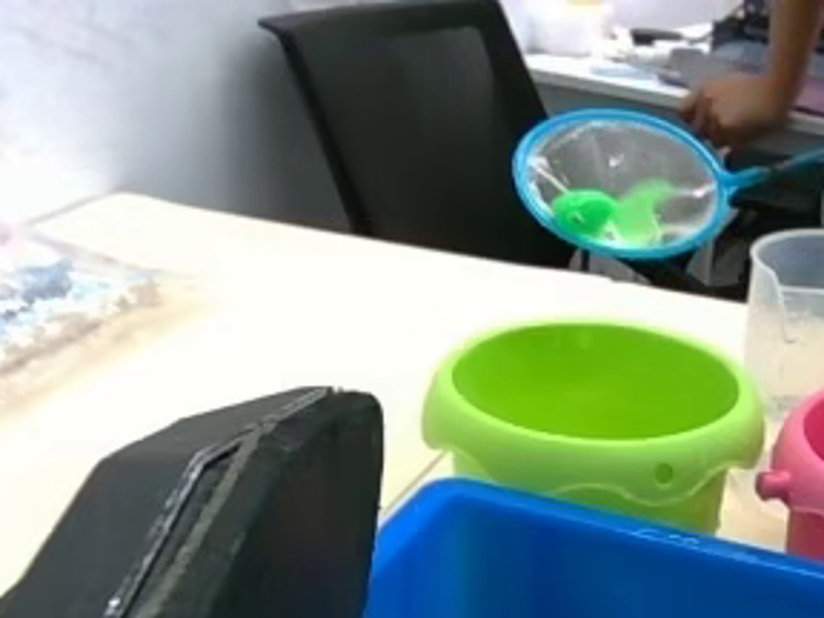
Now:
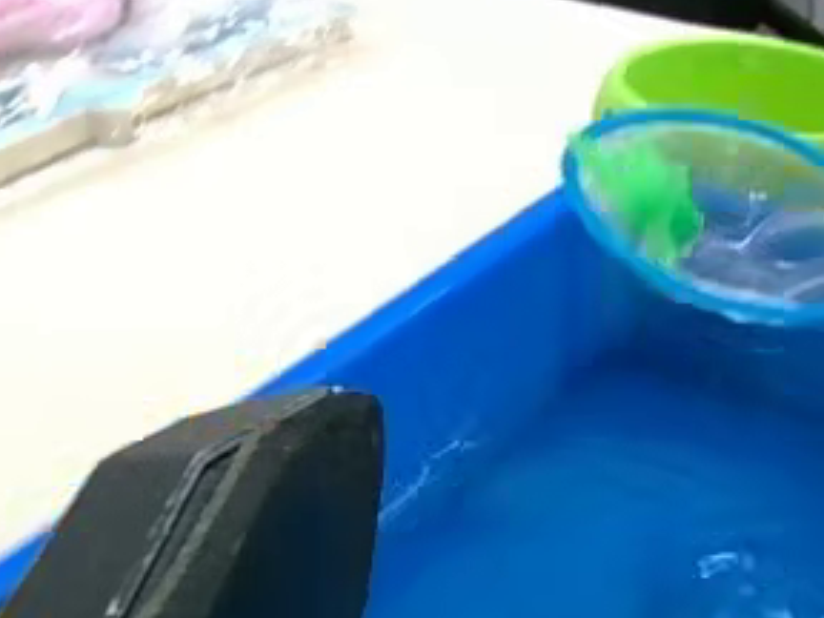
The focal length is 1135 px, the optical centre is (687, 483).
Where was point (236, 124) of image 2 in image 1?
[27, 409]
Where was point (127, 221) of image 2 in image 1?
out of view
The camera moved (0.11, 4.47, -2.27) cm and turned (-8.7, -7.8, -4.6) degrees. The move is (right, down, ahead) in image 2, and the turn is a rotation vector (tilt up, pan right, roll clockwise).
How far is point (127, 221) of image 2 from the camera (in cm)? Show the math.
In image 1: out of view, so can't triangulate
Estimated depth ≈ 49.1 cm
